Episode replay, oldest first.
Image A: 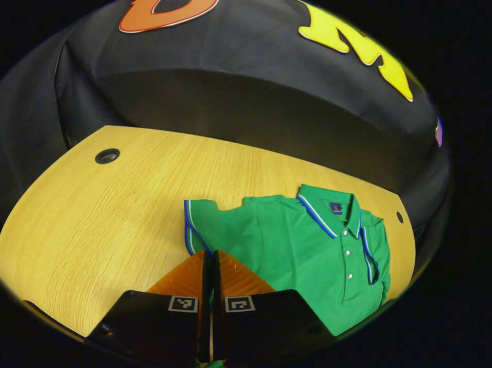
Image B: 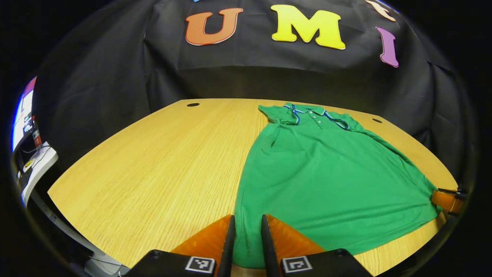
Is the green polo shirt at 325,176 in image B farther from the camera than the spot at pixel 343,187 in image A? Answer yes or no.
No.
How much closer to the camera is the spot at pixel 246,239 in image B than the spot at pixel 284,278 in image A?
32 millimetres.
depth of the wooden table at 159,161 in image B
242 millimetres.
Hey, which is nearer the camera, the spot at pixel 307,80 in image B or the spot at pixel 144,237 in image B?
The spot at pixel 144,237 in image B.
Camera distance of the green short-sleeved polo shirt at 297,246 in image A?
194 millimetres.
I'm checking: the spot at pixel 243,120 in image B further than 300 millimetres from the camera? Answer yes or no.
Yes.
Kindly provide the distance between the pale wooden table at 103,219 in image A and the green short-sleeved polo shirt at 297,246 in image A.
244 millimetres.
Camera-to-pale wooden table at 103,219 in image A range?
131 millimetres.
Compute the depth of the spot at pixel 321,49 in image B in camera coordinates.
527 millimetres.
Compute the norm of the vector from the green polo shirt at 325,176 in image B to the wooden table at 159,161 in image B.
275 millimetres.
